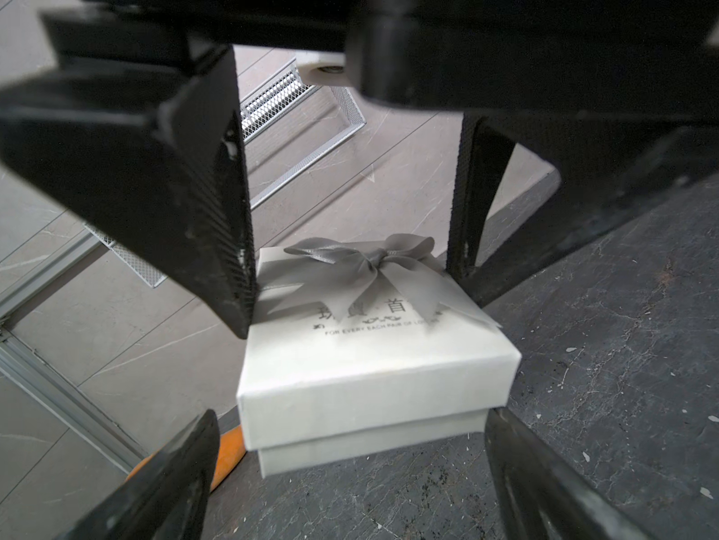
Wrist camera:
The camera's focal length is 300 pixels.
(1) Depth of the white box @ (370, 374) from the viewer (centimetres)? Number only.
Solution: 7.8
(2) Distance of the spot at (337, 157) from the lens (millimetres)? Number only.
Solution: 602
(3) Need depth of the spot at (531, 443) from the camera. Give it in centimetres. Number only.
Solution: 7.9
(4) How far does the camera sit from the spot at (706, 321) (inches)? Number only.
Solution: 10.9
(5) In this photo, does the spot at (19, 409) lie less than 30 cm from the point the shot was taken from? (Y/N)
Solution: N
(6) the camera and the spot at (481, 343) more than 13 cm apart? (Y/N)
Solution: N
